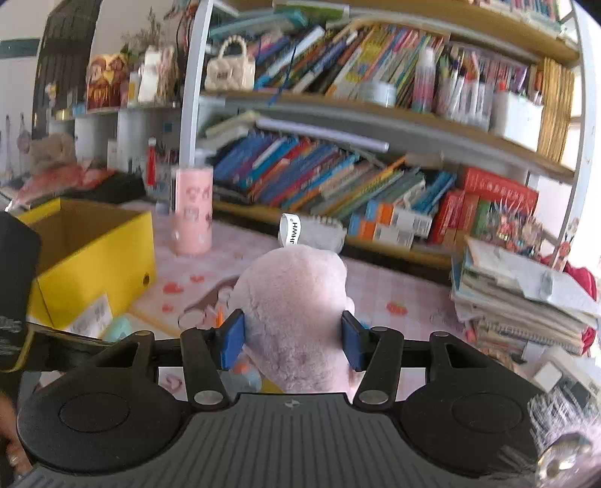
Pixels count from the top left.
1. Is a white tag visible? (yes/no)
yes
